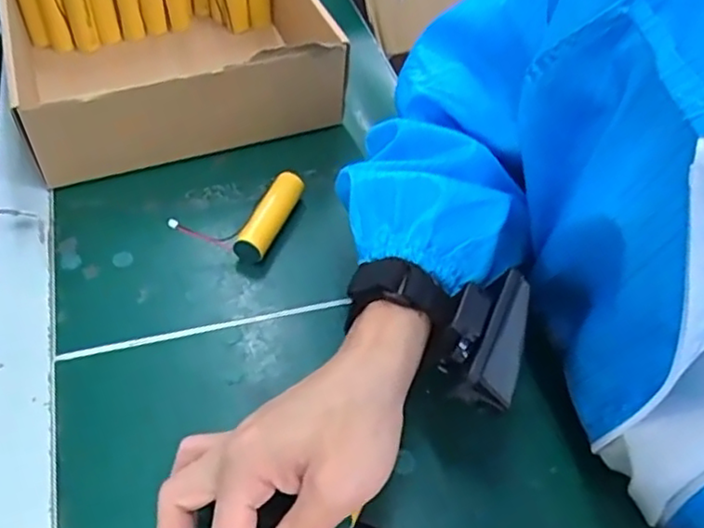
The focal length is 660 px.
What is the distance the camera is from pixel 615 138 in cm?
28.2

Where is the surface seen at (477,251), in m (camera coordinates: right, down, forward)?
(0.064, -0.006, 0.343)

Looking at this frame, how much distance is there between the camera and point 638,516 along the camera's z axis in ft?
1.127

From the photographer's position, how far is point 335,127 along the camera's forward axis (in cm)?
52.9

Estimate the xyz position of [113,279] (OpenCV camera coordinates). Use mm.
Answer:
(-157, 10, 424)

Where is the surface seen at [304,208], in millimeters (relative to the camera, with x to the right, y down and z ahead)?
(-35, -40, 476)

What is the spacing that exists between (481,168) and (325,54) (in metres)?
0.174

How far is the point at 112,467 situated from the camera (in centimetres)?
34.4

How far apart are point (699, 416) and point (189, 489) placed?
0.219 meters

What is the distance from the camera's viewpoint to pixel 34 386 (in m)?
0.370

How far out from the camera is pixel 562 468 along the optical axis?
360mm

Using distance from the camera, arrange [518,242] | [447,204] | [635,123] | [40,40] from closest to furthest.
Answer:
[635,123] → [447,204] → [518,242] → [40,40]

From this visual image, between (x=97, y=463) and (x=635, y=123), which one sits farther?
(x=97, y=463)

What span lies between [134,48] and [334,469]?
1.539 ft

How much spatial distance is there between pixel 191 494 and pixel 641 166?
0.240 metres

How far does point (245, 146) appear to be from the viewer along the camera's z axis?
0.511 metres

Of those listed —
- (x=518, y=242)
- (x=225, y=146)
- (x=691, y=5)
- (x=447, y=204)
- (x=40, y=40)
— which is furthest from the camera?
(x=40, y=40)

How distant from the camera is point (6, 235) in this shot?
44.4 cm

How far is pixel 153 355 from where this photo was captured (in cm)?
39.2

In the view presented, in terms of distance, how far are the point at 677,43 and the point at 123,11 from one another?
48.0 cm

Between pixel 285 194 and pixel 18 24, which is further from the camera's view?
pixel 18 24

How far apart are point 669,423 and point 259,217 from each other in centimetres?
26.7

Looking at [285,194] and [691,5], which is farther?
[285,194]
